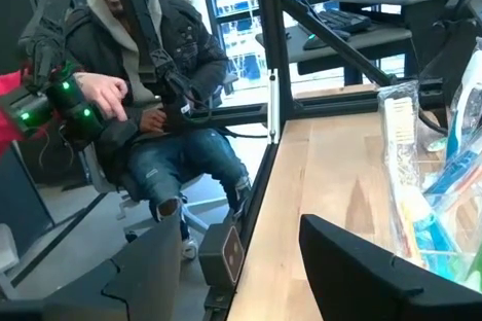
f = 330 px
The in-plane displacement between the gripper axis and the toothbrush near (478, 72) amounts to 0.20 meters right and 0.04 meters up.
